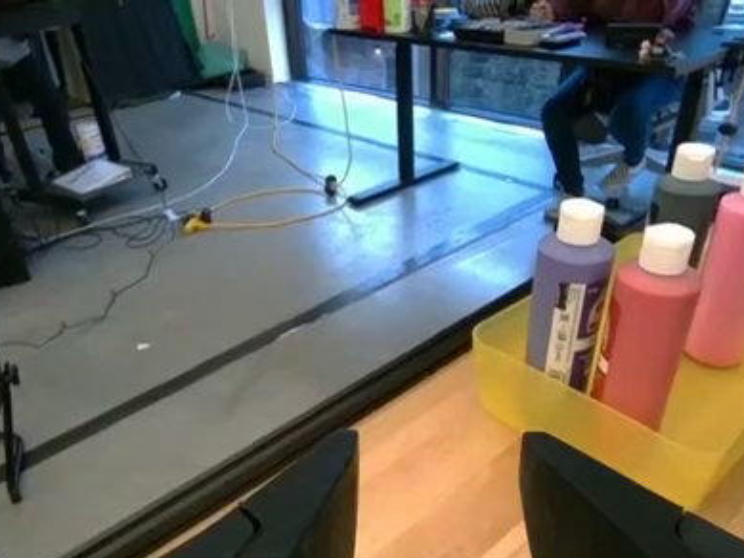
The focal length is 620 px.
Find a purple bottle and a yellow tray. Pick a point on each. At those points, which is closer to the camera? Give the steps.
Purple bottle: at (572, 251), depth: about 39.5 cm
Yellow tray: at (725, 404), depth: about 47.8 cm
Depths: 39.5 < 47.8
Closer: purple bottle
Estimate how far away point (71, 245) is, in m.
2.746
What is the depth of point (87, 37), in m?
3.150
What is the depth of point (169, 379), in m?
1.922
